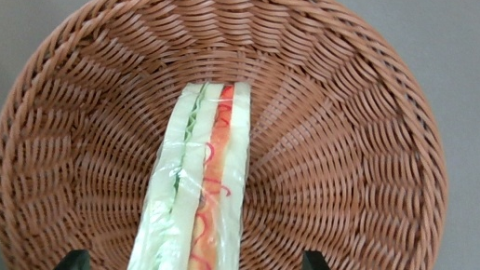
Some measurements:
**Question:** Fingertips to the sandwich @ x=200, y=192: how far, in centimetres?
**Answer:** 4

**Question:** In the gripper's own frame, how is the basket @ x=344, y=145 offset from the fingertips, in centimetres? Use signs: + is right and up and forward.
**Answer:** 10, 3, 10

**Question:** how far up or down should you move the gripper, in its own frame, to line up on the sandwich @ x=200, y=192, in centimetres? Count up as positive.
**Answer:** 2

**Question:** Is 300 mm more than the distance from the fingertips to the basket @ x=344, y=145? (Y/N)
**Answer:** Y.

